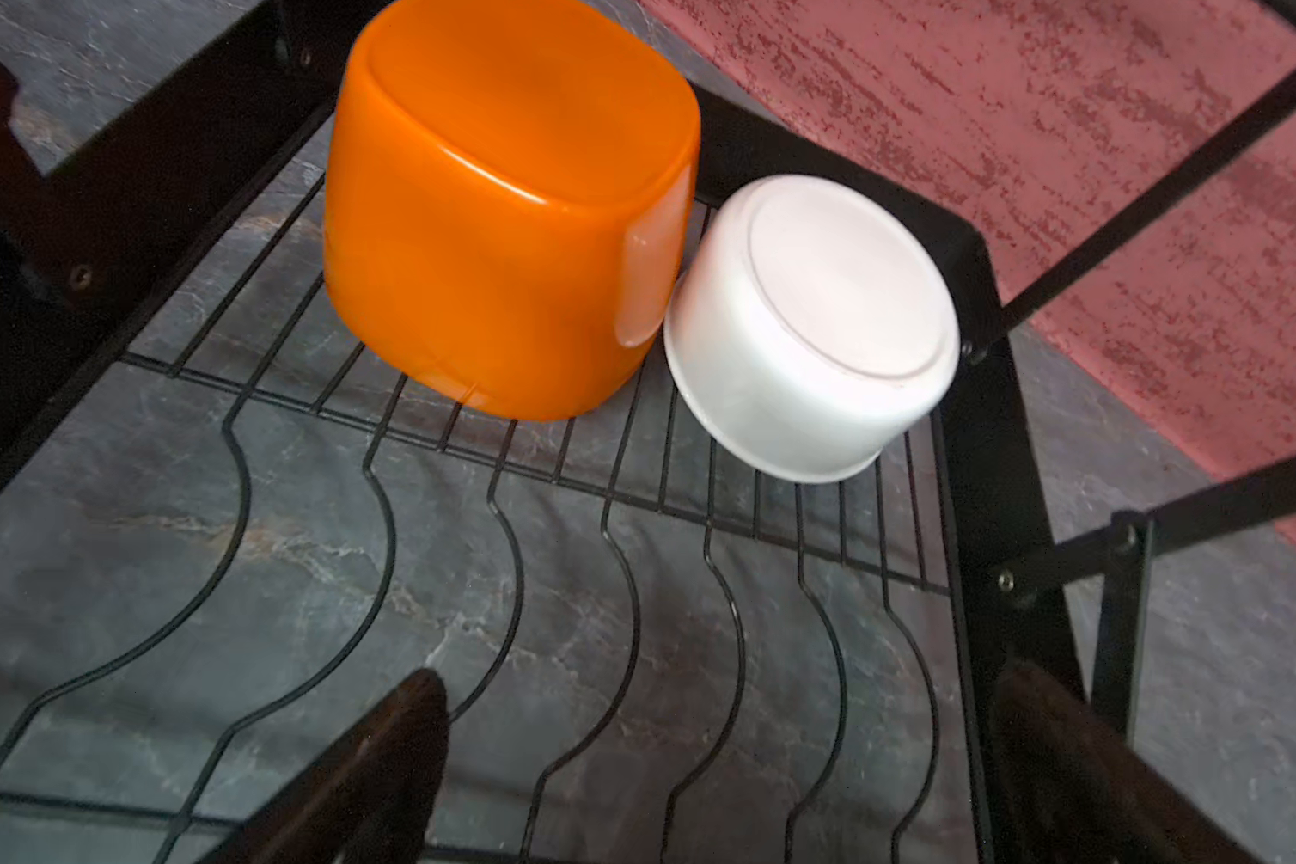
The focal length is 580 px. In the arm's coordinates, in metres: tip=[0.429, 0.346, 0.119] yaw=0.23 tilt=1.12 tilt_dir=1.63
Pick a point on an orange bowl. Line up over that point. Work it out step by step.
Orange bowl: pixel (515, 142)
Where the gripper would land: (593, 755)
Gap right in the picture: about -0.051 m
Gap up in the picture: about 0.111 m
Picture right, in the arm's axes = (cos(yaw), sin(yaw)) = (cos(0.23), sin(0.23)) = (0.974, 0.228)
Picture up, in the arm's axes = (-sin(yaw), cos(yaw)) = (-0.228, 0.974)
Move = gap right * picture right + gap up * picture up = -0.051 * (0.974, 0.228) + 0.111 * (-0.228, 0.974) = (-0.075, 0.096) m
New position = tip + move = (0.429, 0.346) + (-0.075, 0.096) = (0.354, 0.442) m
Length of the move = sqrt((-0.075)^2 + 0.096^2) = 0.122 m
Already lined up (within 0.02 m)? 0.122 >= 0.02, so no
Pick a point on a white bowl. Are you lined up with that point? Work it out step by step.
White bowl: pixel (813, 328)
Where the gripper would land: (593, 755)
Gap right in the picture: about 0.044 m
Gap up in the picture: about 0.106 m
Picture right, in the arm's axes = (cos(yaw), sin(yaw)) = (cos(0.23), sin(0.23)) = (0.974, 0.228)
Picture up, in the arm's axes = (-sin(yaw), cos(yaw)) = (-0.228, 0.974)
Move = gap right * picture right + gap up * picture up = 0.044 * (0.974, 0.228) + 0.106 * (-0.228, 0.974) = (0.019, 0.113) m
New position = tip + move = (0.429, 0.346) + (0.019, 0.113) = (0.448, 0.459) m
Length of the move = sqrt(0.019^2 + 0.113^2) = 0.115 m
Lined up (within 0.02 m)? 0.115 >= 0.02, so no
